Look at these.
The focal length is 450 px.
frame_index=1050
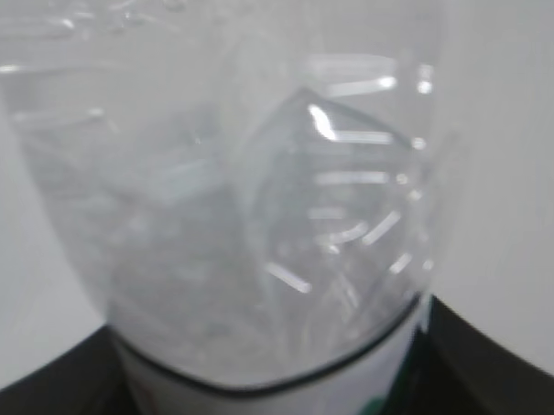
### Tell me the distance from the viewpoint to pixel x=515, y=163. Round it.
34 cm.

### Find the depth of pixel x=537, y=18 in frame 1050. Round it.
37 cm.

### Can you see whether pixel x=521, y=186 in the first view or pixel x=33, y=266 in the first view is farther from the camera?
Pixel x=521, y=186 in the first view.

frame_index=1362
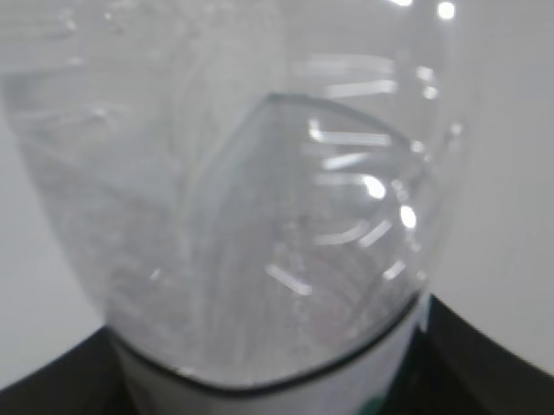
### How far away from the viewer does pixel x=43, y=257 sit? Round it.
38 cm.

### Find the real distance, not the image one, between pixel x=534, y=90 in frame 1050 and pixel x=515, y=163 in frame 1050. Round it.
7 cm.

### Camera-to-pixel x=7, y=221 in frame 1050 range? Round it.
30 cm.

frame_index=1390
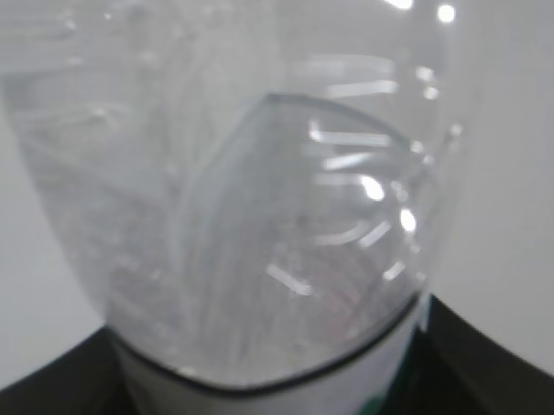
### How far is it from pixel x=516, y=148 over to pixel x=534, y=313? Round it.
13 cm.

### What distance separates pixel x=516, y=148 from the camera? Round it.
35 cm.

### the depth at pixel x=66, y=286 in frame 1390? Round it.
41 cm.

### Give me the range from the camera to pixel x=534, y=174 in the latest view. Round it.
34 cm.

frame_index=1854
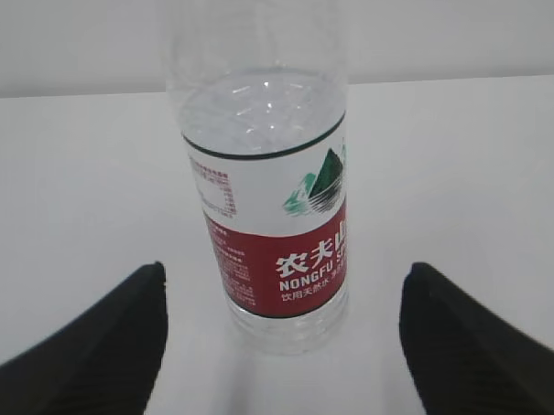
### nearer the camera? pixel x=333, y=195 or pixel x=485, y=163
Pixel x=333, y=195.

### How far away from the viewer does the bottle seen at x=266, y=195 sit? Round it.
16 cm.

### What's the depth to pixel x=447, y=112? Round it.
38 cm.

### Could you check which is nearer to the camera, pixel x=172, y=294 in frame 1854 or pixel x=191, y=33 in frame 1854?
Pixel x=172, y=294 in frame 1854.

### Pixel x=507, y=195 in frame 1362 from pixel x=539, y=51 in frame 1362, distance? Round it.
13 cm.

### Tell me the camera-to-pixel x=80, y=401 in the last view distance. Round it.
7 cm.

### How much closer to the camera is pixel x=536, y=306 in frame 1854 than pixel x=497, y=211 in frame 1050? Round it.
11 cm.

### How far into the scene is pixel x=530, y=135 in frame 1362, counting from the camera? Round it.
35 cm.

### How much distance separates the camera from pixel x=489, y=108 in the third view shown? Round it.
36 cm.

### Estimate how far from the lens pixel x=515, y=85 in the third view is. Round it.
36 cm.

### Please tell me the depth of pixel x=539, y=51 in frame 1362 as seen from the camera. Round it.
37 cm.

